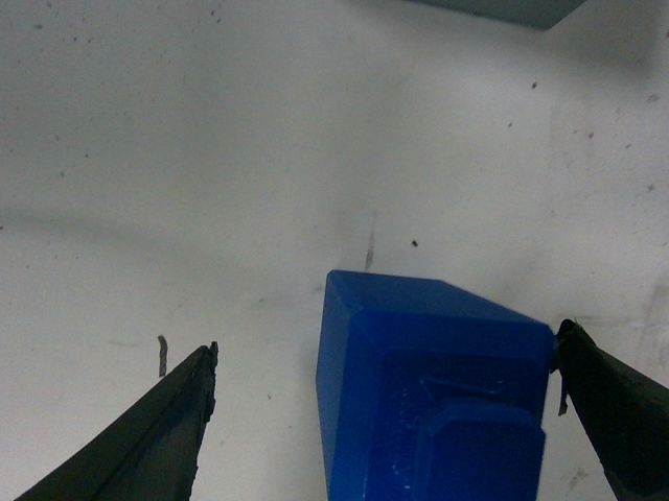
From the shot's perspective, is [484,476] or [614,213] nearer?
[484,476]

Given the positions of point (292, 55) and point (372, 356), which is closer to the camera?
point (372, 356)

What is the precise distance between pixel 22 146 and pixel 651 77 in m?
0.23

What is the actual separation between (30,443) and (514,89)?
217 millimetres

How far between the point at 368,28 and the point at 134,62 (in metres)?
0.08

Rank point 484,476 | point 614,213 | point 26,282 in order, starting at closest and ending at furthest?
point 484,476 < point 26,282 < point 614,213

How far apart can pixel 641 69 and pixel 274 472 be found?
211 millimetres

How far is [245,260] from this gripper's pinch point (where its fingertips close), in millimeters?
66

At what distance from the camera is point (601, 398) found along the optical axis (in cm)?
8.5

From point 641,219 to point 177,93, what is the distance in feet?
0.60

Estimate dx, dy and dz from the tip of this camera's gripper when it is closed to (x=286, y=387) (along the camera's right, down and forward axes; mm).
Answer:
(-26, 27, 54)

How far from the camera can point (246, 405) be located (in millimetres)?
153

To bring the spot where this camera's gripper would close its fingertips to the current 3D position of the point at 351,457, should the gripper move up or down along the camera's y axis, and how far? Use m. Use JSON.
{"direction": "down", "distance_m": 0.019}

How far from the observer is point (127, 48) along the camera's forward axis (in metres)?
0.14

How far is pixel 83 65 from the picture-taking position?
13.7 cm

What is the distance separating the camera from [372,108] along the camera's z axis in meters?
0.15

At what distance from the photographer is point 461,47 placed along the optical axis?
0.497 feet

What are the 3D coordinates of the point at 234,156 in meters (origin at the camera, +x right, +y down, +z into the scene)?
(-0.035, -0.035, 0.145)

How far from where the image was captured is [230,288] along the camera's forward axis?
14.9 centimetres

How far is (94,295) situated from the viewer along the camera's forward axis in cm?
14.3

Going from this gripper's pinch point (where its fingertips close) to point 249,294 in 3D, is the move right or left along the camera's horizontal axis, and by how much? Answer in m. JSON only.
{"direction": "left", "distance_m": 0.039}

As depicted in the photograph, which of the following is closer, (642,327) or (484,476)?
(484,476)

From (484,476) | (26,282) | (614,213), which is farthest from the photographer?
(614,213)

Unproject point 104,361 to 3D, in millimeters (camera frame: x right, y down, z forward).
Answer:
(-81, 37, 145)

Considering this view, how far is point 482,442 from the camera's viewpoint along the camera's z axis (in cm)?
7.5

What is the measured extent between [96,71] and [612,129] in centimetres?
19.0

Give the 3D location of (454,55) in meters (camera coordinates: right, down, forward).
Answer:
(0.044, -0.073, 0.151)
